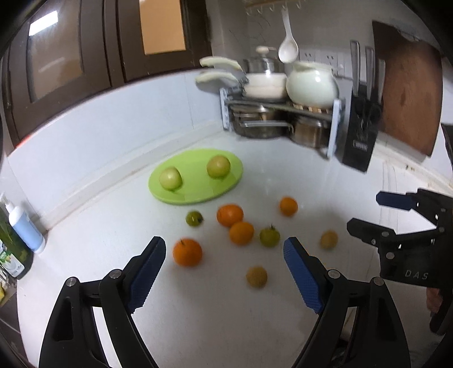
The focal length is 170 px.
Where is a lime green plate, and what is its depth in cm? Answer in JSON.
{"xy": [195, 195], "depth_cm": 33.9}
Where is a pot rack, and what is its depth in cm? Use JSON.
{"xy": [335, 126], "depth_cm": 34.7}
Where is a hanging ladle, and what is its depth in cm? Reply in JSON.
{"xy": [288, 51], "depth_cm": 38.9}
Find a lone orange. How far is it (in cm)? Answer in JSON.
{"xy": [288, 206], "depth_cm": 27.4}
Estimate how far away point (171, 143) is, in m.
0.522
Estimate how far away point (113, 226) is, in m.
0.305
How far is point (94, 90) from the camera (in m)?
0.331
